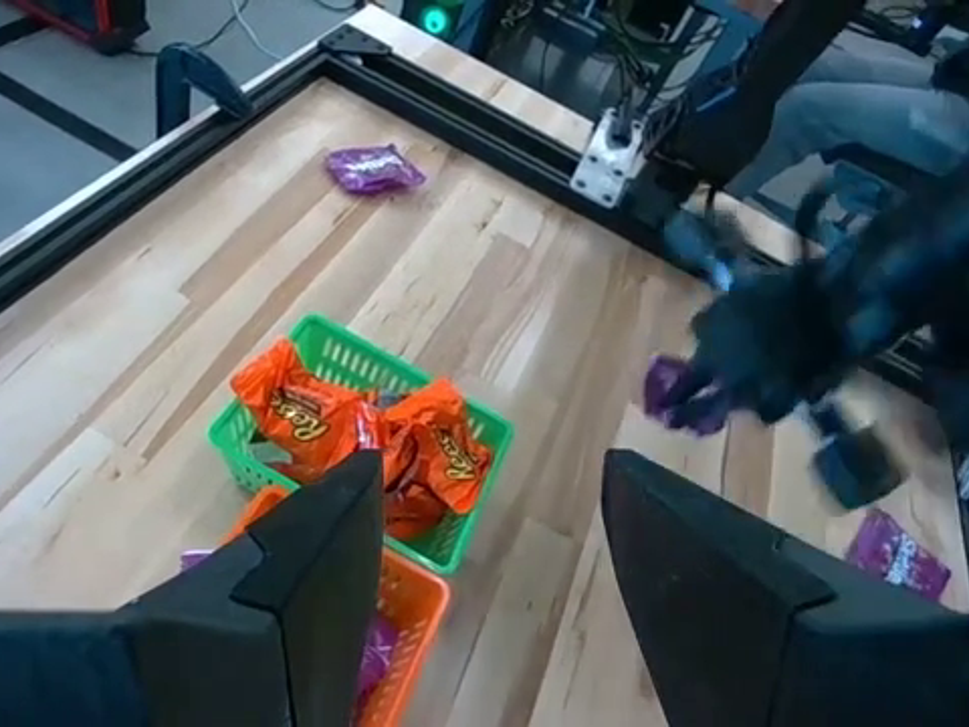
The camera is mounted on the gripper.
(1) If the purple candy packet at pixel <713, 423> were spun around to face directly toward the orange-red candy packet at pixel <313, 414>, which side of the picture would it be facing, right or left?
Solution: Left.
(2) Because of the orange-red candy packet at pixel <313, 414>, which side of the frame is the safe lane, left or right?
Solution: Right.
